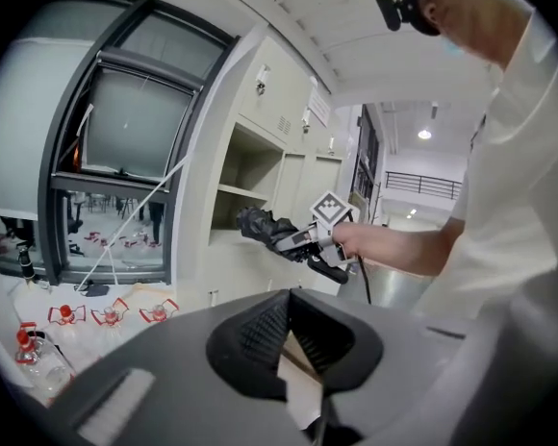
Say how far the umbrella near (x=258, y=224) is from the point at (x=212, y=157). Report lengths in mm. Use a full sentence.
The 3D distance between the umbrella near (x=258, y=224) and the point at (x=212, y=157) comes to 271 mm.

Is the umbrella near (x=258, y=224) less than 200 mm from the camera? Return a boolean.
false

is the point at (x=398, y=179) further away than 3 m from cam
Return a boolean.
true

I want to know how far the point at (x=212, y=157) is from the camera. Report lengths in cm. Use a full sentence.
In this image, the depth of the point at (x=212, y=157) is roughly 41.8 cm.

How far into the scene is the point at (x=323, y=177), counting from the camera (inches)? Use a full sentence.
The point at (x=323, y=177) appears at a camera distance of 21.0 in.

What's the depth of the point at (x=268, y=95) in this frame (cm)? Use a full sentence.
Along the camera's viewing axis, the point at (x=268, y=95) is 45.4 cm out.

